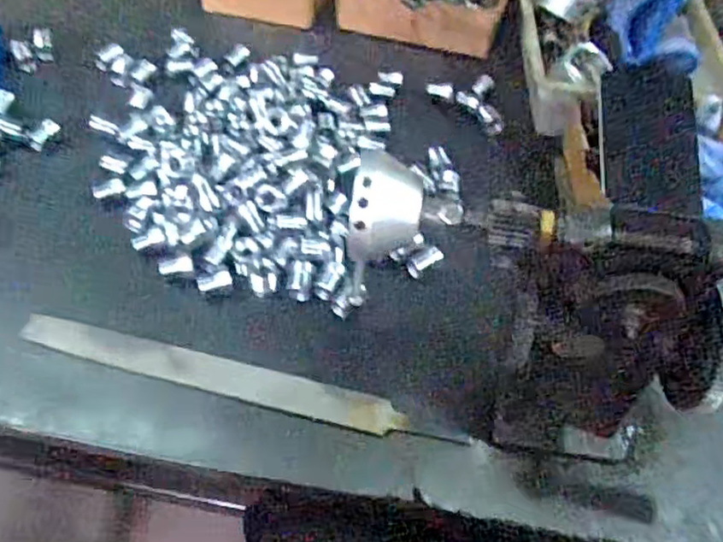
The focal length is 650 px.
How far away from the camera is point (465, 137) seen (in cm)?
57.4

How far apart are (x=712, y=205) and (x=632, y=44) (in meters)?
0.167

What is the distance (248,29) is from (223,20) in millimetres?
28

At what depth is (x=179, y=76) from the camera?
59.5 centimetres

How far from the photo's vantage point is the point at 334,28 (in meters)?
0.657

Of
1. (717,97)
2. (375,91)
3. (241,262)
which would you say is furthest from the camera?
(375,91)

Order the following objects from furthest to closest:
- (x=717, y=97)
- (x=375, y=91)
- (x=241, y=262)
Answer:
(x=375, y=91) → (x=717, y=97) → (x=241, y=262)

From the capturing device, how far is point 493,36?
639 mm

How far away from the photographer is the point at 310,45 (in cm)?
63.5

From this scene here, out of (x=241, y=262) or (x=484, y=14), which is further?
(x=484, y=14)

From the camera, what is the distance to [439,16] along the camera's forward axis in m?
0.637

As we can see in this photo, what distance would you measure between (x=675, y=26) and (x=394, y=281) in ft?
1.185

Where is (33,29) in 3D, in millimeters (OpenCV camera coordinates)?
(-315, -232, 622)

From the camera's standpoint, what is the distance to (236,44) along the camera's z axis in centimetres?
63.6

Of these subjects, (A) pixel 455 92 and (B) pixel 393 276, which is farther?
(A) pixel 455 92

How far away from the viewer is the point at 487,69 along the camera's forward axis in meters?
0.627

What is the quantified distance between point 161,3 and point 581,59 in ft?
1.375

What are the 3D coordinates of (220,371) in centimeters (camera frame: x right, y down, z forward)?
(-9.4, 6.7, 42.9)

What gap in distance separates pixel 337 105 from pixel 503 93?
16.0 cm

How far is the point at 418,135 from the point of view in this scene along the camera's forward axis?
568 mm

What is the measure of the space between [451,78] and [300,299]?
288 mm

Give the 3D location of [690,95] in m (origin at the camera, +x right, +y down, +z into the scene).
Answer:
(0.272, -0.145, 0.533)
